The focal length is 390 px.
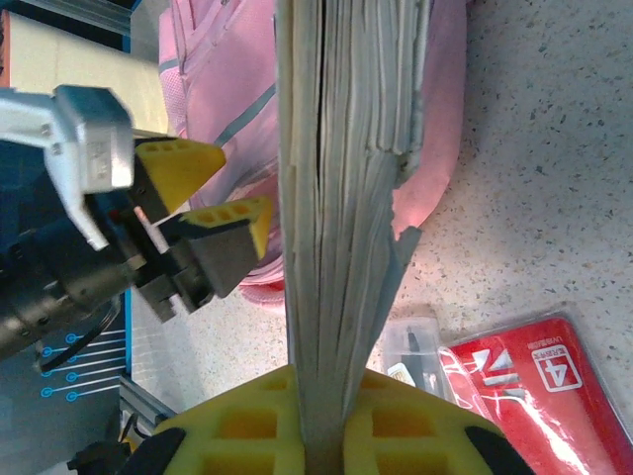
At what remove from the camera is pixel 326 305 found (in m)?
0.063

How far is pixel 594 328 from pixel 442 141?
130 mm

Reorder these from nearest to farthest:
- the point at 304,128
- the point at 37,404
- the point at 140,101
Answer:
the point at 304,128 < the point at 140,101 < the point at 37,404

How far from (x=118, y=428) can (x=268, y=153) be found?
77.5 centimetres

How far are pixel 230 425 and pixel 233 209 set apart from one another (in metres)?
0.180

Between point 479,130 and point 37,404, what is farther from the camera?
point 37,404

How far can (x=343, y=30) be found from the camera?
5.8 centimetres

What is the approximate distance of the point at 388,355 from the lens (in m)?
0.290

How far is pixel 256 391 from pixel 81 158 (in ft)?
0.507

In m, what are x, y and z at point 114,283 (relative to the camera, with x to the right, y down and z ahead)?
(-0.121, 0.025, 0.228)

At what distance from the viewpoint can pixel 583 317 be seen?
202mm

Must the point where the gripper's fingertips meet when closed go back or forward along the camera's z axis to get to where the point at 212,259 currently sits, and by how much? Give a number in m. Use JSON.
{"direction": "forward", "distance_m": 0.128}

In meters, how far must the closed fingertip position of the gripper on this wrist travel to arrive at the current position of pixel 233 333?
0.387

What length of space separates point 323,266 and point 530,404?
21.0 cm

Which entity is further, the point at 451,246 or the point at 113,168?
the point at 451,246

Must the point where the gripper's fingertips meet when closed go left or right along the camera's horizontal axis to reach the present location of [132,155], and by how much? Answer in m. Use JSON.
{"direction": "left", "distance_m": 0.093}

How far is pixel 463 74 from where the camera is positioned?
0.235 m

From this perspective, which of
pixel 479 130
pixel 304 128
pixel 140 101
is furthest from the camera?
pixel 140 101

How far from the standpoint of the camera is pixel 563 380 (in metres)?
0.202

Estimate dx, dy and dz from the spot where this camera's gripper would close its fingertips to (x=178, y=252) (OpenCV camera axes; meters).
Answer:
(-0.077, -0.028, 0.118)

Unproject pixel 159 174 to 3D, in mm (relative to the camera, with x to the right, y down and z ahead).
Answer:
(-112, -47, 274)

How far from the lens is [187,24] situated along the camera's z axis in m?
0.442

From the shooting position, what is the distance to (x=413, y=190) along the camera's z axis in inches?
9.19

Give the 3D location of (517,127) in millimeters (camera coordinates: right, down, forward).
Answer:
(118, -67, 226)

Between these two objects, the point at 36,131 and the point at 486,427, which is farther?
the point at 36,131

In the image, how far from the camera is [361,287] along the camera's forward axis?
0.210 ft

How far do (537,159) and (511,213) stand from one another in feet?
0.108
